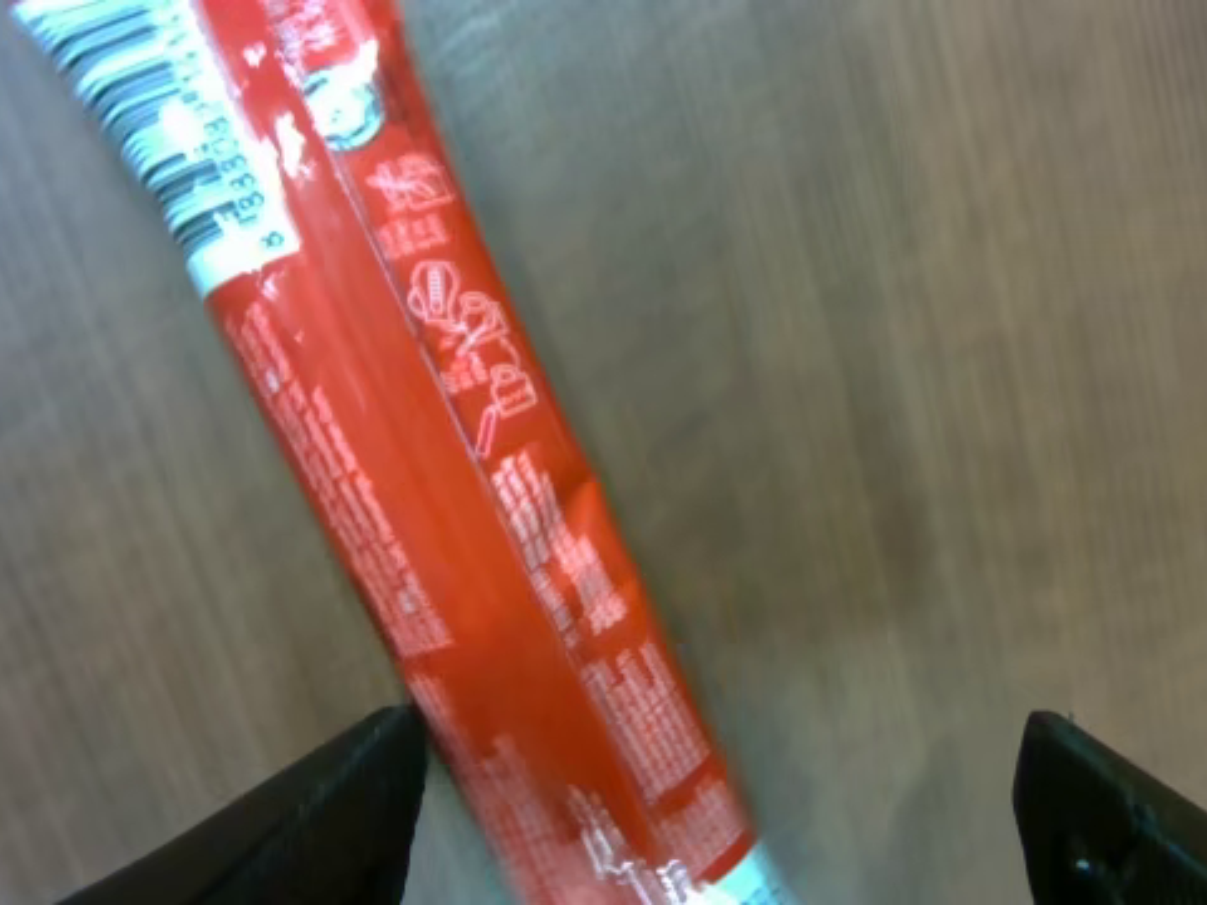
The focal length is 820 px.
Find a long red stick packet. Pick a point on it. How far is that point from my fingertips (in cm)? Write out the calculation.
Where the fingertips would meet: pixel (717, 749), depth ~ 9.5 cm
Long red stick packet: pixel (255, 99), depth ~ 8.1 cm
Ahead = object depth - fingertip depth = 8.1 - 9.5 = -1.4 cm
Right of the fingertips ~ -4.7 cm
Down from the fingertips ~ -7.0 cm
Distance = sqrt(ahead**2 + right**2 + down**2) = sqrt((-1.4)**2 + (-4.7)**2 + (-7.0)**2) = 8.5 cm
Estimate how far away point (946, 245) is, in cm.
11.4
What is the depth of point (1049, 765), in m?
0.09
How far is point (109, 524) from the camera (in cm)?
8.8
